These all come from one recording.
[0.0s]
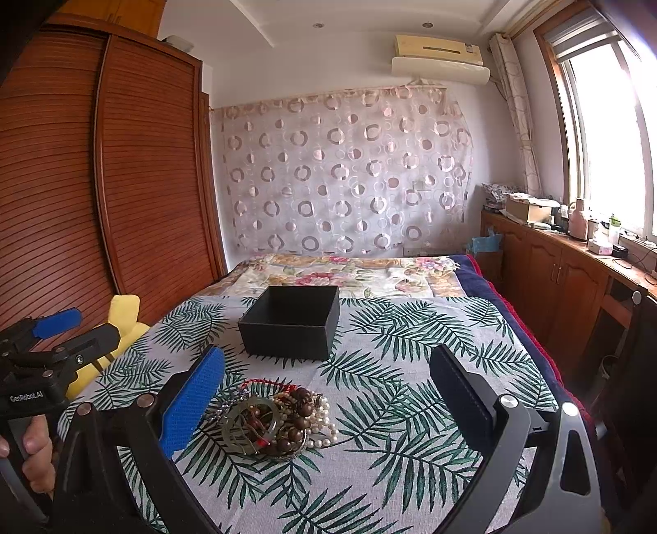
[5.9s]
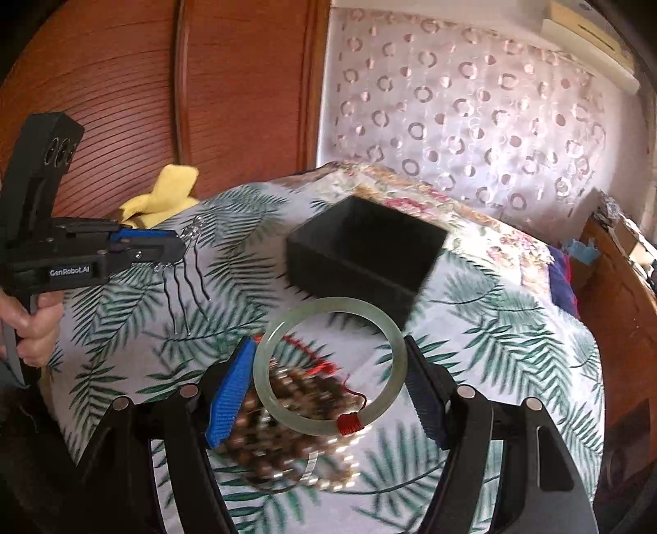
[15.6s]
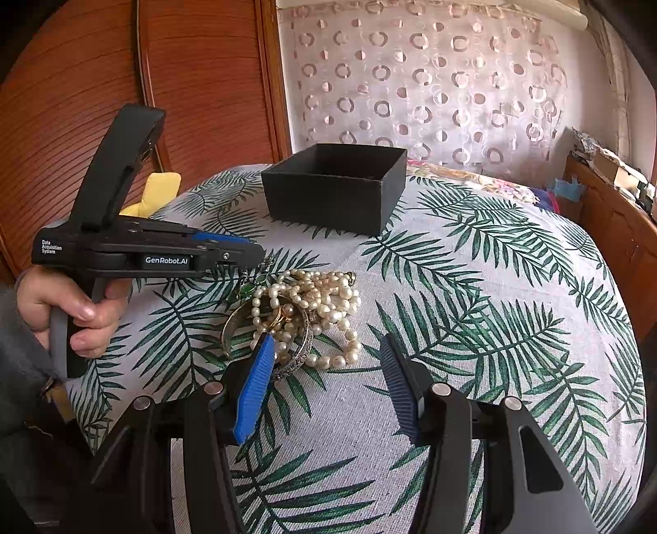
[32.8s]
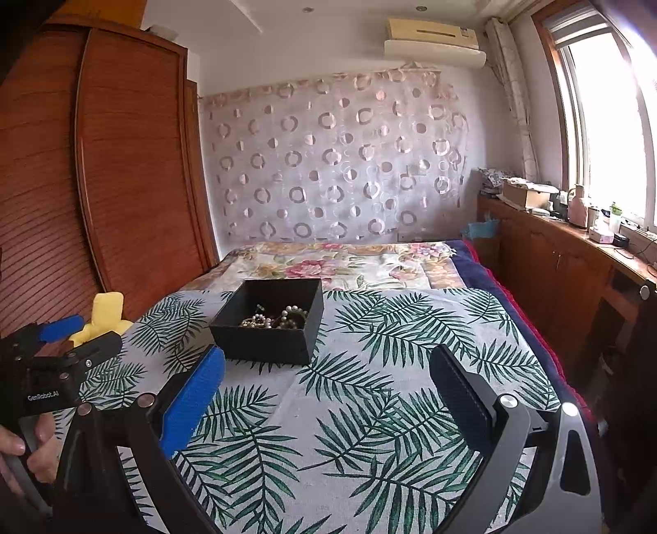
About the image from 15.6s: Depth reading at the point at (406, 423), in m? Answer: approximately 0.071 m
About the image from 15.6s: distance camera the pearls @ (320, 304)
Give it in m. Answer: approximately 0.153 m
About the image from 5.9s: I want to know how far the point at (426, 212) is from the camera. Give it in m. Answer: approximately 1.080 m
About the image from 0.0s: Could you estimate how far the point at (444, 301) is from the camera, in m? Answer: approximately 0.451 m
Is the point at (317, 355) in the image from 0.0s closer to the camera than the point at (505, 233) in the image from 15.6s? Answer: nope
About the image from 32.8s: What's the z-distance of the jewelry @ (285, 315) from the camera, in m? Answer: approximately 0.330 m
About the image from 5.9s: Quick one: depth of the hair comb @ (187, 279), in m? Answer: approximately 0.252 m
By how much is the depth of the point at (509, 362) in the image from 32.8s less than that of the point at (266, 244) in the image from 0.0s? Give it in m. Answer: 2.130 m
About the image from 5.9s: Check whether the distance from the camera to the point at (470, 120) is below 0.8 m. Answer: nope
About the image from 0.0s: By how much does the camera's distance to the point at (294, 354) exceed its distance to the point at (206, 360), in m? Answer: approximately 0.246 m
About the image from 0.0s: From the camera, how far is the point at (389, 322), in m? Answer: approximately 0.409 m
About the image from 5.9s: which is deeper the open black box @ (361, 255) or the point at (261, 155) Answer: the point at (261, 155)
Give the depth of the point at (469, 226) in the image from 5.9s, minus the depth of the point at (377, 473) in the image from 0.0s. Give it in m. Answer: 0.859 m
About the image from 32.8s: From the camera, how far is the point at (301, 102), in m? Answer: approximately 1.755 m
